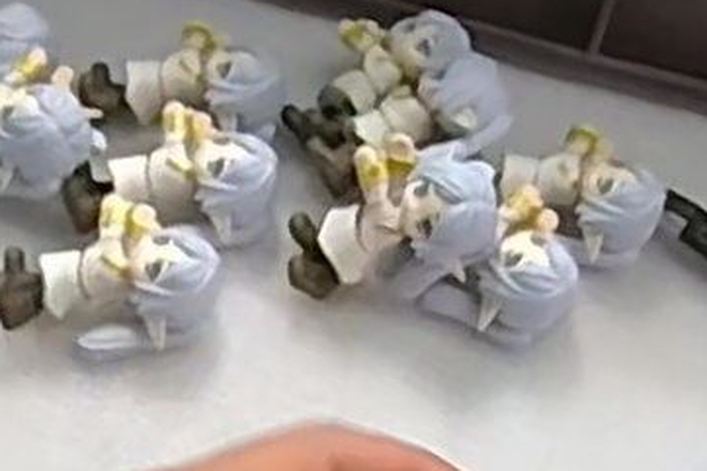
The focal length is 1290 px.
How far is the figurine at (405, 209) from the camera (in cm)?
37.5
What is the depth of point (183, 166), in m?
0.378
